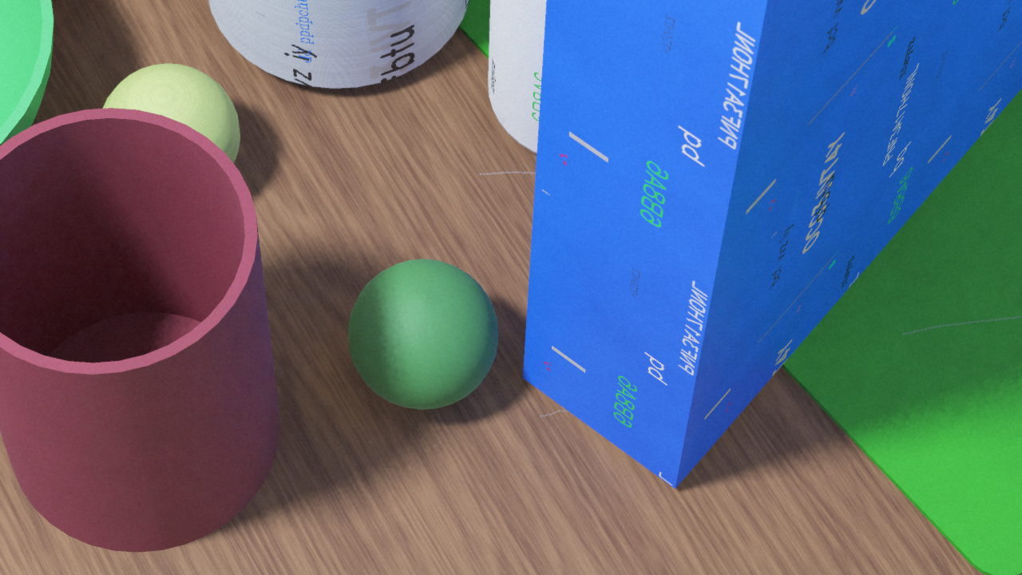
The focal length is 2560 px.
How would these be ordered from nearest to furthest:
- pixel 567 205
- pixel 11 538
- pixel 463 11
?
pixel 567 205 < pixel 11 538 < pixel 463 11

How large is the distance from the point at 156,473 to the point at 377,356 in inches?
2.76

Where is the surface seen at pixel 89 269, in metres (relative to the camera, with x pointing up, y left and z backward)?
(0.005, 0.113, -0.686)

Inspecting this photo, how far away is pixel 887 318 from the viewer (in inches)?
28.36

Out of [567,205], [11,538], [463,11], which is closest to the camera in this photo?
[567,205]

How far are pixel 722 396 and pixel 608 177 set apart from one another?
0.103 metres

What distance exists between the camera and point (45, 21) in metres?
0.705

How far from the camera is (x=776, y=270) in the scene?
63.8 cm

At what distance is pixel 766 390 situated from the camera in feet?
2.329

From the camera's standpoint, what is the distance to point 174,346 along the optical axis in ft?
1.958

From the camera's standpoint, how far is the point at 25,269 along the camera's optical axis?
66.4 centimetres

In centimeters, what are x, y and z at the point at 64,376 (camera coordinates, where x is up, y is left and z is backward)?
(-2.1, 10.4, -59.5)

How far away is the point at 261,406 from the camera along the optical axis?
661mm

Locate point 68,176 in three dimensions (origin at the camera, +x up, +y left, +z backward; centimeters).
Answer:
(2.8, 11.2, -64.6)

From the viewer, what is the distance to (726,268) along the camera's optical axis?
1.956 ft

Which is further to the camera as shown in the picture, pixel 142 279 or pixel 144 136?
pixel 142 279

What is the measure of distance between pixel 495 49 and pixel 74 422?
175mm

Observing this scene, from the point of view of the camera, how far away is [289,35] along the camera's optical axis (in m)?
0.727

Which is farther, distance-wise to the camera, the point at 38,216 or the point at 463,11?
the point at 463,11

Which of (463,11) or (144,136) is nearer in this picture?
(144,136)

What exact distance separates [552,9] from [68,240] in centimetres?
17.7

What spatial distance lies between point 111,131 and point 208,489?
98mm
